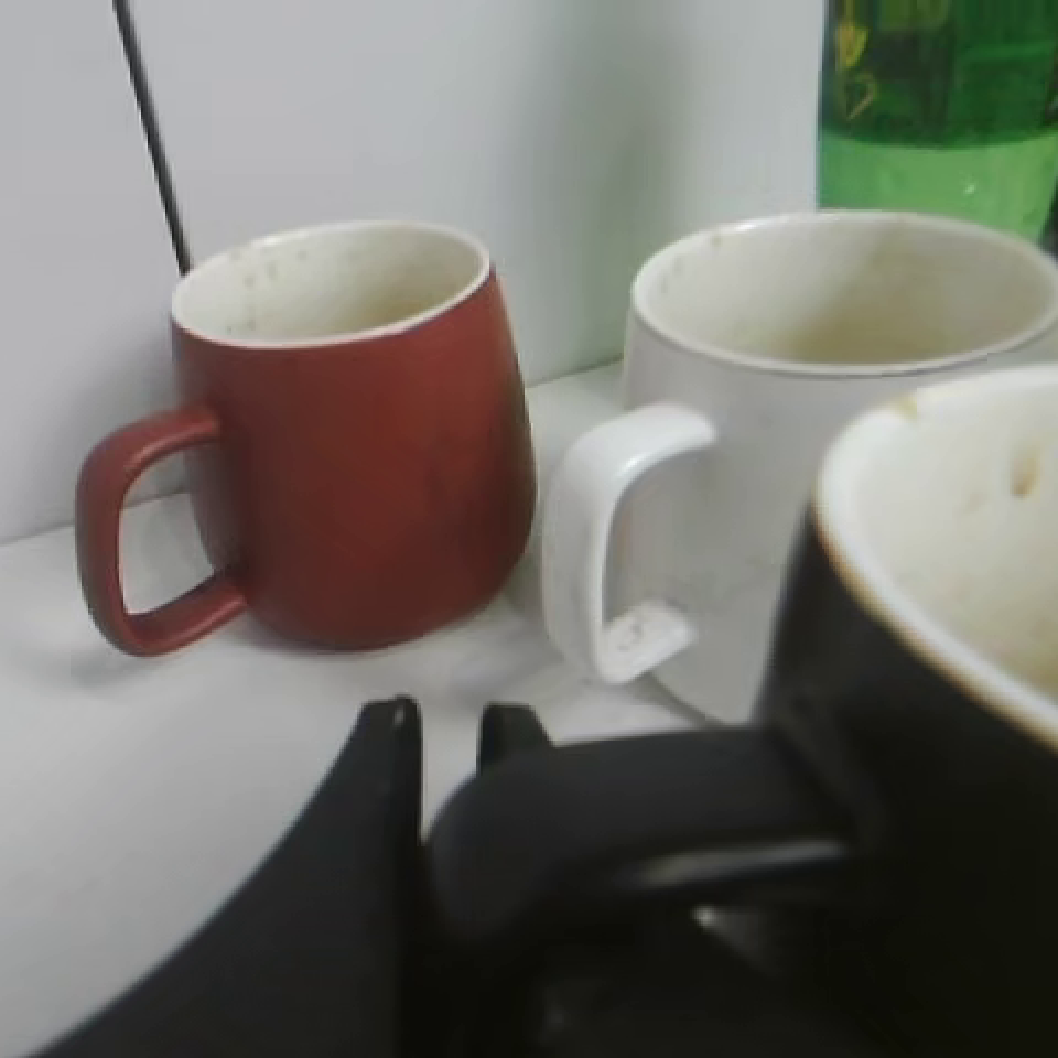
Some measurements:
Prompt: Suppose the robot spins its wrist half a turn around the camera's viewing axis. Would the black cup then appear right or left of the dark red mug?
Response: left

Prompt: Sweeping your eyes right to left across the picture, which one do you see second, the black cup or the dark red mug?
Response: the dark red mug

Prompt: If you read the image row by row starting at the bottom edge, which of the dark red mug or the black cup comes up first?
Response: the black cup

